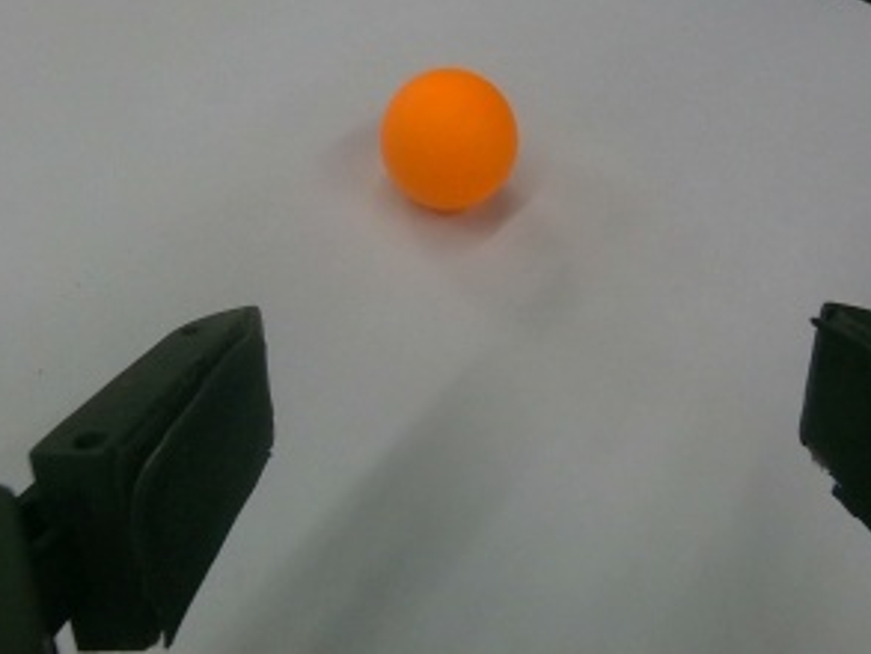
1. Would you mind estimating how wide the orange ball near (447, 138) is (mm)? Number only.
39
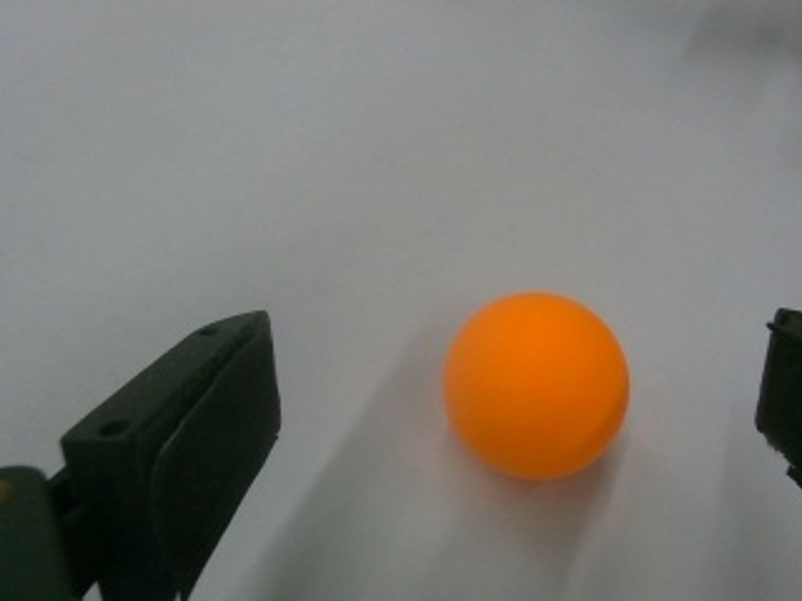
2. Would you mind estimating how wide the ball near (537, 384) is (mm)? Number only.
39
